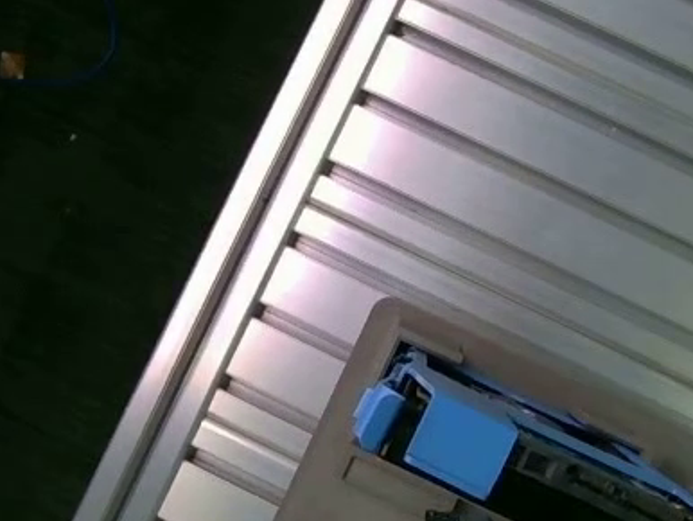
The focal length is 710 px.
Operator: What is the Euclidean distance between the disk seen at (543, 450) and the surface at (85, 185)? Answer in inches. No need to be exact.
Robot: 45
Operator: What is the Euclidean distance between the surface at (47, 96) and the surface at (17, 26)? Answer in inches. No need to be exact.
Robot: 5
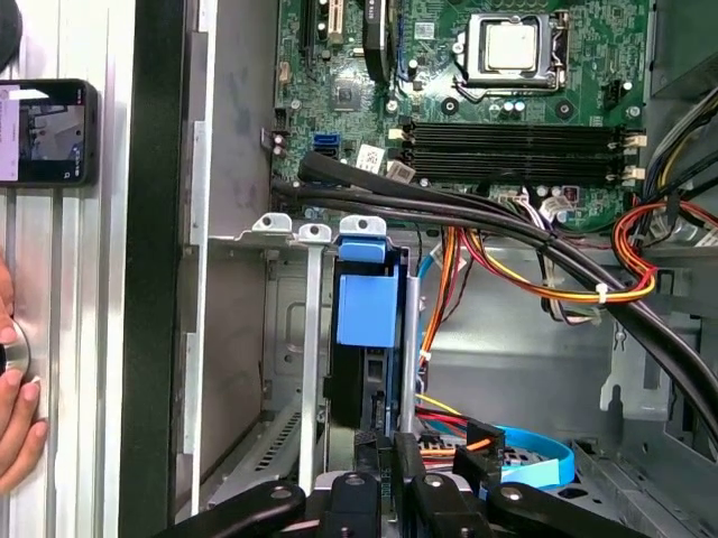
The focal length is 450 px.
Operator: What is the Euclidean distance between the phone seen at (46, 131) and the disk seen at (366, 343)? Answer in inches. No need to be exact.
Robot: 13
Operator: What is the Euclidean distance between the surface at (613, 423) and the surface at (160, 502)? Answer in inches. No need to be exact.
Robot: 12
